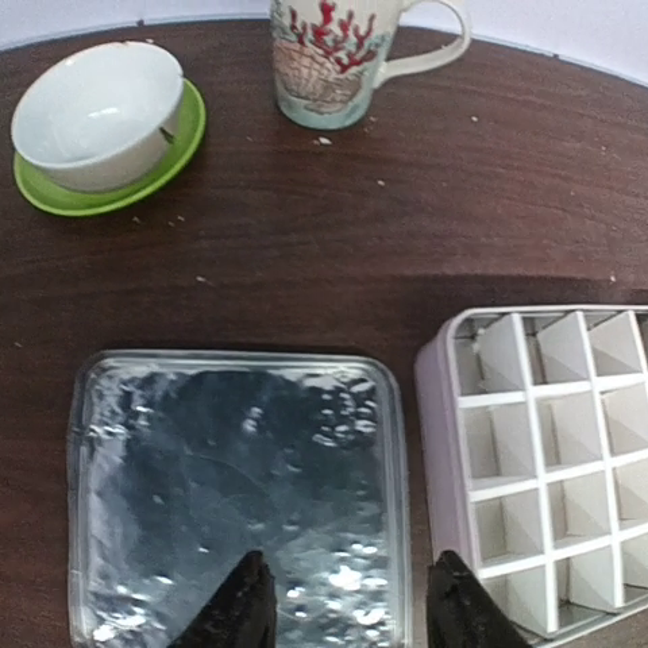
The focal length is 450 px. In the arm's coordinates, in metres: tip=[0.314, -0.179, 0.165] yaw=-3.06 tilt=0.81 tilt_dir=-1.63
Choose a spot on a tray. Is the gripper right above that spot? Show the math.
Tray: at (209, 458)
Where the gripper would land: (310, 535)
Error right in the picture ≈ -0.057 m
Error up in the picture ≈ 0.041 m
Picture right, in the arm's axes = (cos(yaw), sin(yaw)) = (cos(-3.06), sin(-3.06)) = (-0.997, -0.082)
Picture up, in the arm's axes = (-sin(yaw), cos(yaw)) = (0.082, -0.997)
Move = error right × picture right + error up × picture up = -0.057 × (-0.997, -0.082) + 0.041 × (0.082, -0.997) = (0.060, -0.036) m
Goal = tip + move = (0.314, -0.179) + (0.060, -0.036) = (0.374, -0.215) m
Distance to move = √(0.060² + (-0.036)²) = 0.070 m
Lined up (within 0.02 m)? 0.070 ≥ 0.02, so no
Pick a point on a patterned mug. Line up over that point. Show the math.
Patterned mug: at (332, 43)
Where the gripper would land: (310, 535)
Error right in the picture ≈ -0.004 m
Error up in the picture ≈ 0.273 m
Picture right, in the arm's axes = (cos(yaw), sin(yaw)) = (cos(-3.06), sin(-3.06)) = (-0.997, -0.082)
Picture up, in the arm's axes = (-sin(yaw), cos(yaw)) = (0.082, -0.997)
Move = error right × picture right + error up × picture up = -0.004 × (-0.997, -0.082) + 0.273 × (0.082, -0.997) = (0.026, -0.272) m
Goal = tip + move = (0.314, -0.179) + (0.026, -0.272) = (0.340, -0.451) m
Distance to move = √(0.026² + (-0.272)²) = 0.273 m
Lined up to begin with (within 0.02 m)? 0.273 ≥ 0.02, so no
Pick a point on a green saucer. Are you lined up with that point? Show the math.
Green saucer: at (42, 192)
Where the gripper would land: (310, 535)
Error right in the picture ≈ -0.200 m
Error up in the picture ≈ 0.204 m
Picture right, in the arm's axes = (cos(yaw), sin(yaw)) = (cos(-3.06), sin(-3.06)) = (-0.997, -0.082)
Picture up, in the arm's axes = (-sin(yaw), cos(yaw)) = (0.082, -0.997)
Move = error right × picture right + error up × picture up = -0.200 × (-0.997, -0.082) + 0.204 × (0.082, -0.997) = (0.216, -0.187) m
Goal = tip + move = (0.314, -0.179) + (0.216, -0.187) = (0.530, -0.366) m
Distance to move = √(0.216² + (-0.187)²) = 0.286 m
Lined up (within 0.02 m)? 0.286 ≥ 0.02, so no
